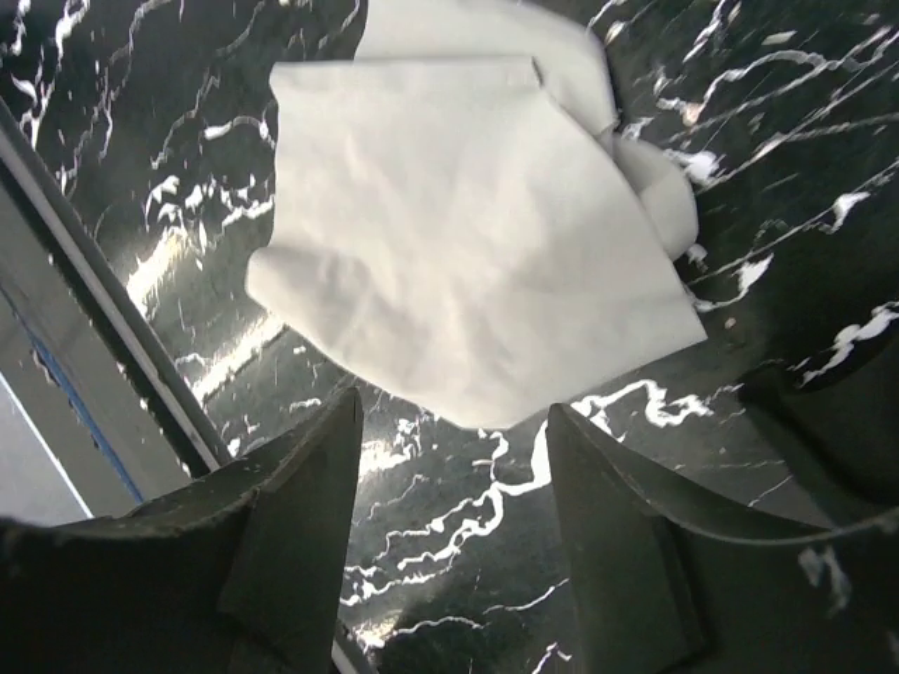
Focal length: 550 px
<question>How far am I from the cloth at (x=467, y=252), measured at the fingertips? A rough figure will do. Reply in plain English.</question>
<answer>From the fingertips, the distance to the cloth at (x=467, y=252) comes to 9 cm.</answer>
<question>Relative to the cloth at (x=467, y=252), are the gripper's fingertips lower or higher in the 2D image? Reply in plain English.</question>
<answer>The gripper's fingertips are lower in the 2D image.</answer>
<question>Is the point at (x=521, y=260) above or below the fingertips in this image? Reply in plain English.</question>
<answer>The point at (x=521, y=260) appears above the fingertips in the image.</answer>
